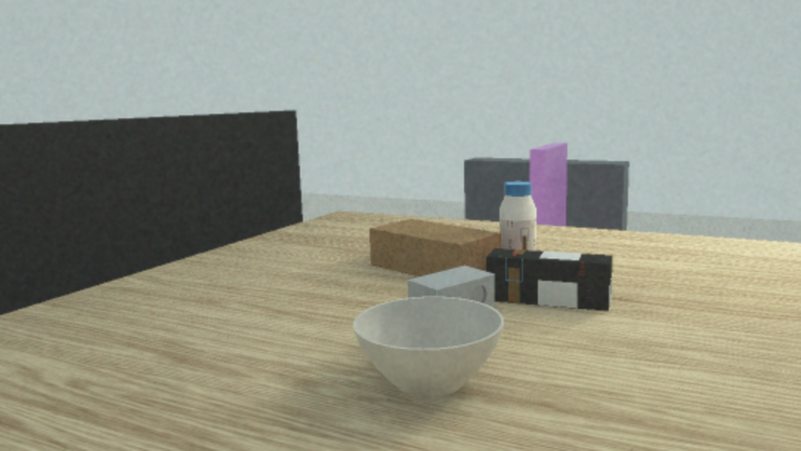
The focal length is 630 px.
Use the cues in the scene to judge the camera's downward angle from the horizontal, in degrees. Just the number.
12
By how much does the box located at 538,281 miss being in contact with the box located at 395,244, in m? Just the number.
0.04
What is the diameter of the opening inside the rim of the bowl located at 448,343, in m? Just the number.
0.10
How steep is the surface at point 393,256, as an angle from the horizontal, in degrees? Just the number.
90
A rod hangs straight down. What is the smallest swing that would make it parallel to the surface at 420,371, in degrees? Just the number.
30
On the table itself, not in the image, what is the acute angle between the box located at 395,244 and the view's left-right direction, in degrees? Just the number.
44
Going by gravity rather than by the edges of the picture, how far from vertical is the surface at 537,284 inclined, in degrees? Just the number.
0
